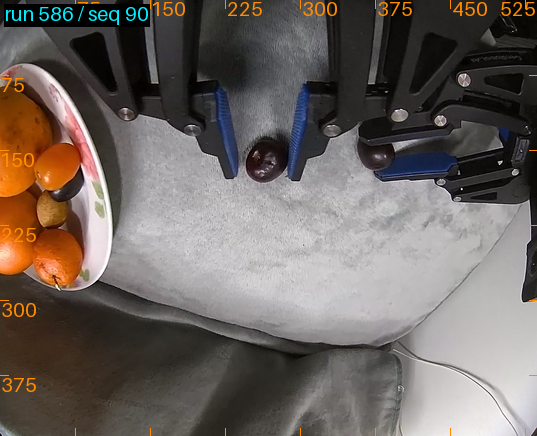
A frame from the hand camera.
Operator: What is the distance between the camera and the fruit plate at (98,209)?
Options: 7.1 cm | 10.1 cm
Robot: 10.1 cm
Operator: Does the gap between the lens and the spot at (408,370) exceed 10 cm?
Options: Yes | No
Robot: Yes
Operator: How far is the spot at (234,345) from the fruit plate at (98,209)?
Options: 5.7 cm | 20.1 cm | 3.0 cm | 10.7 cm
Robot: 20.1 cm
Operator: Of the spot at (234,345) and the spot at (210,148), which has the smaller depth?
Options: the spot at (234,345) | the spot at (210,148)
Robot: the spot at (210,148)
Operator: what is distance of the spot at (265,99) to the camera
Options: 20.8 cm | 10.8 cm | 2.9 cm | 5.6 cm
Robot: 10.8 cm
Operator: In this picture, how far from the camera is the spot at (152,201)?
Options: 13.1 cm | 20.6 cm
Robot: 13.1 cm
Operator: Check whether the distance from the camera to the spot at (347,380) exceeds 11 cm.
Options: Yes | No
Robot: Yes
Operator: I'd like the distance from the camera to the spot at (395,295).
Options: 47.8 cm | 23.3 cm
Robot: 23.3 cm
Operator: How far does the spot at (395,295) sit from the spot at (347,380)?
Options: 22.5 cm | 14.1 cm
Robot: 14.1 cm
